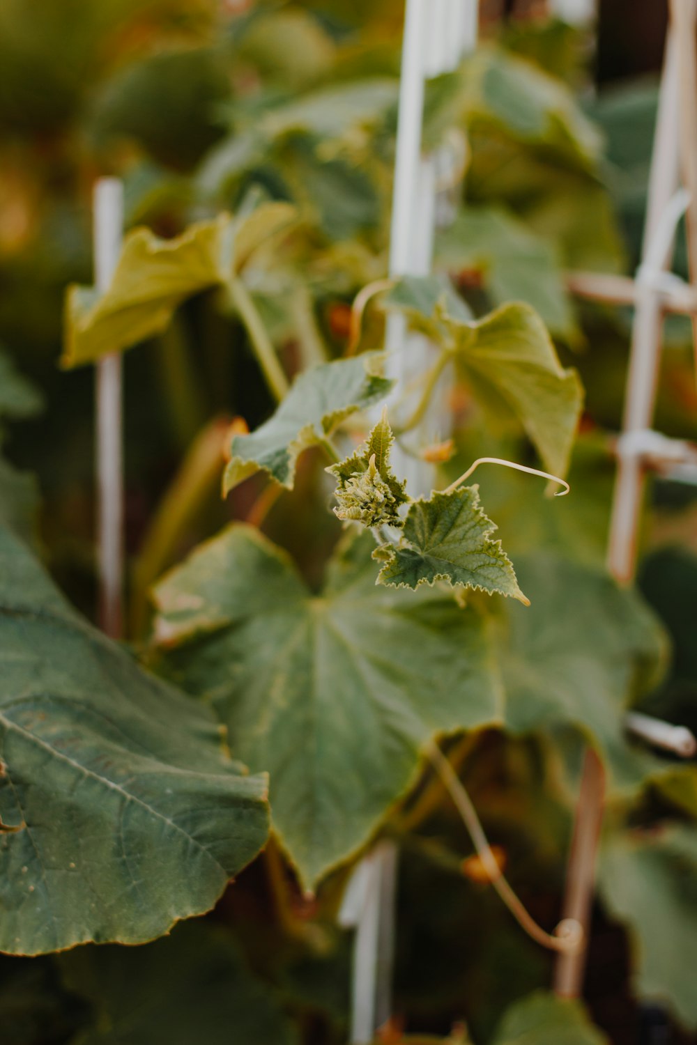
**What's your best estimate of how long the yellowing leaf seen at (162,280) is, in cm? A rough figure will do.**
About 10 cm

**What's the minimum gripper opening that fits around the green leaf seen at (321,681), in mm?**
About 119 mm

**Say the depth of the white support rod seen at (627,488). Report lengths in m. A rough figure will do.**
About 0.60 m

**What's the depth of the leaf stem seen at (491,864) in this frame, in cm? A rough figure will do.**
About 55 cm

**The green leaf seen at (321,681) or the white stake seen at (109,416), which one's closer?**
The green leaf

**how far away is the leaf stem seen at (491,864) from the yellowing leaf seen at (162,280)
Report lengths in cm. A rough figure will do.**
About 28 cm

